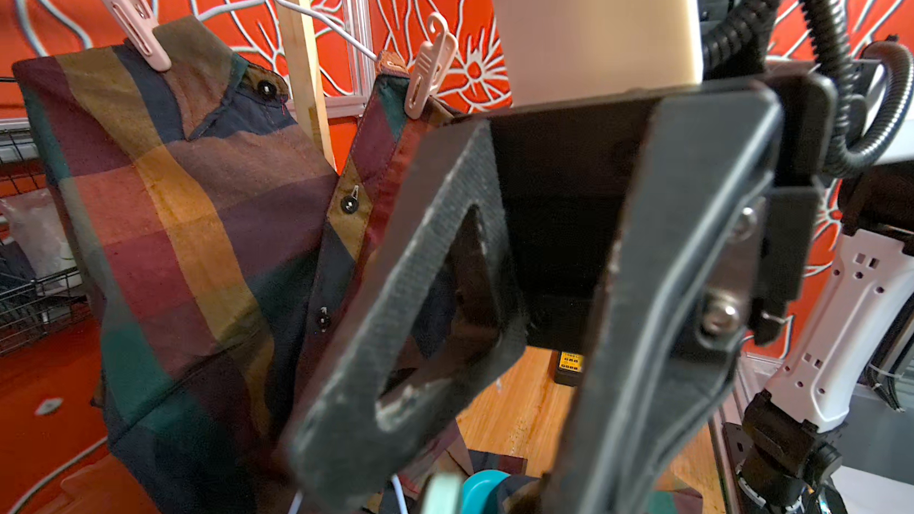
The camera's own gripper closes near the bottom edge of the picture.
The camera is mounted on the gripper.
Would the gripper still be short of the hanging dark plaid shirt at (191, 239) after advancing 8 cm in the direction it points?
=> Yes.
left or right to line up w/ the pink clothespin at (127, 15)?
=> Left.
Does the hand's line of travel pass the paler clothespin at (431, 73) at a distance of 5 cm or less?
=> No.
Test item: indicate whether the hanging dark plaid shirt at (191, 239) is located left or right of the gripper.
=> Left.
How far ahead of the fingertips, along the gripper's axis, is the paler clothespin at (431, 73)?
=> 21.6 cm.
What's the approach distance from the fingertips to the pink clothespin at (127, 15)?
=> 22.8 cm.
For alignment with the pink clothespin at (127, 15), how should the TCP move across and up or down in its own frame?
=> 24.2 cm to the left / 12.6 cm up.
